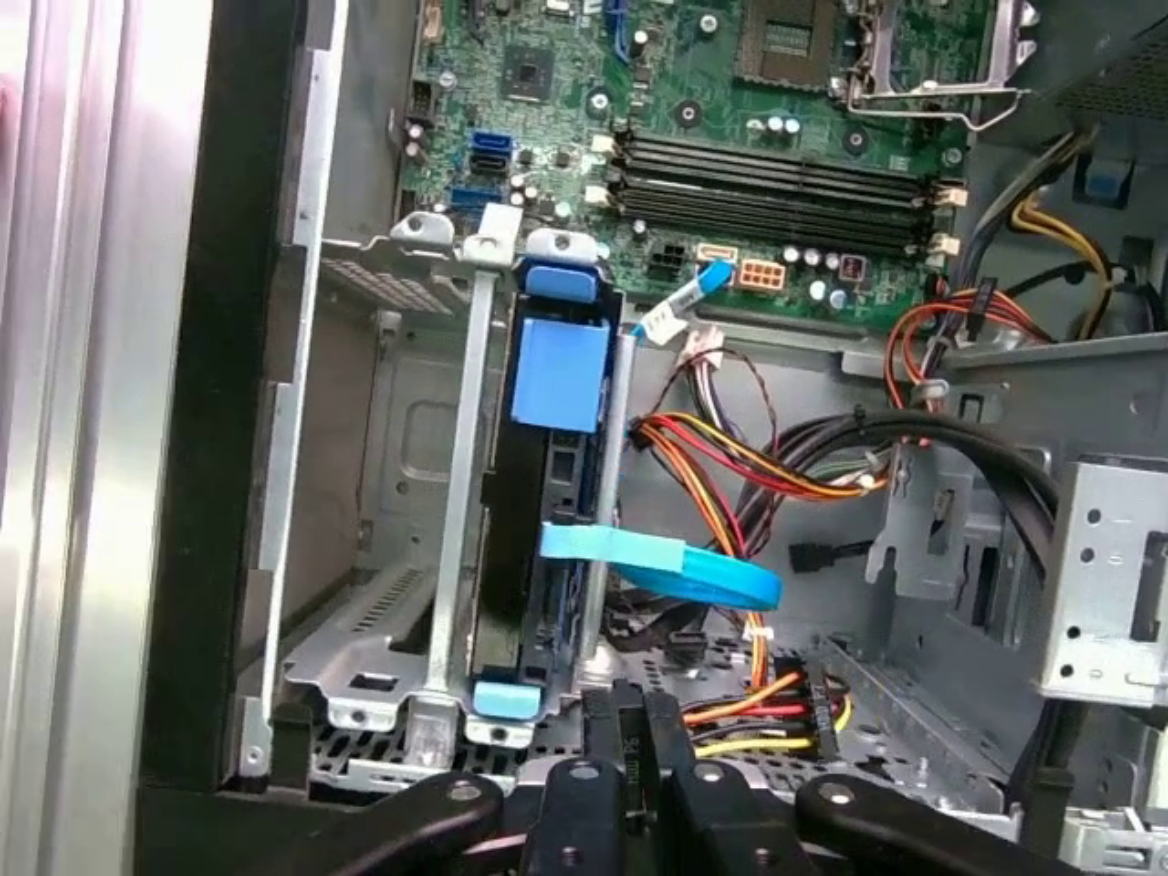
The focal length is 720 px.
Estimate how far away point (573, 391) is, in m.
0.182
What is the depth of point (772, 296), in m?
0.327
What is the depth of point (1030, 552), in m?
0.224
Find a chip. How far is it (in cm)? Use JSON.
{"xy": [530, 64], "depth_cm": 31.7}
